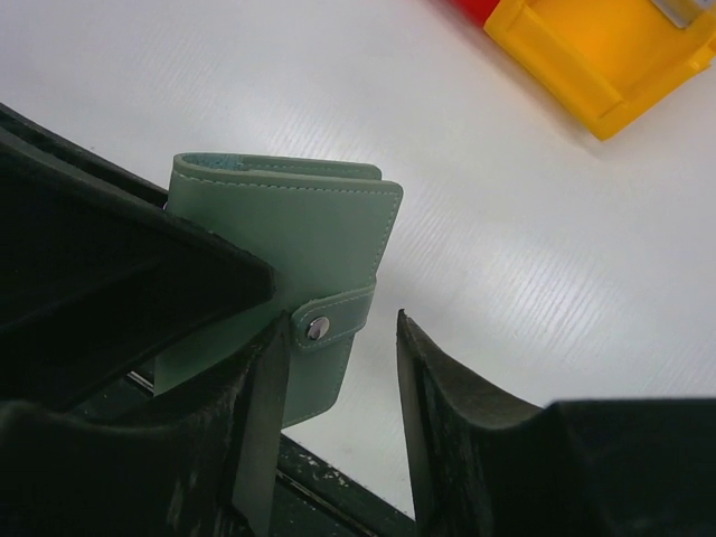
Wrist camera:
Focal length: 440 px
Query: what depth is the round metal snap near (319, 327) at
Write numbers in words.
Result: one hundred fifty-four millimetres
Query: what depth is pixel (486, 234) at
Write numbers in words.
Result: three hundred thirty-seven millimetres
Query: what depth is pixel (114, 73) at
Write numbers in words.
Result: three hundred fifty-three millimetres
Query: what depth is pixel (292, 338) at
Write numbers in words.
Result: one hundred fifty millimetres
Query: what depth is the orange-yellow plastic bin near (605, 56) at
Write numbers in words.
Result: three hundred twenty-seven millimetres
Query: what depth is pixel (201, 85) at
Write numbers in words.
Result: three hundred forty-nine millimetres
